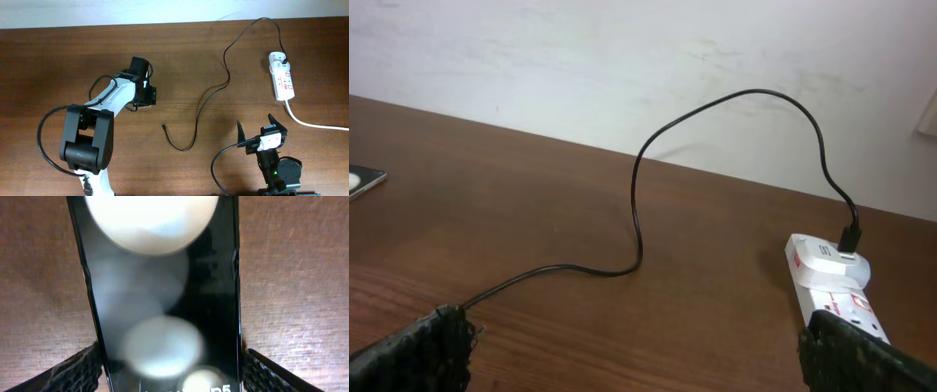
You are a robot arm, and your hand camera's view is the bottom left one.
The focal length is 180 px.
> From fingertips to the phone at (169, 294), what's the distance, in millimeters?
35 mm
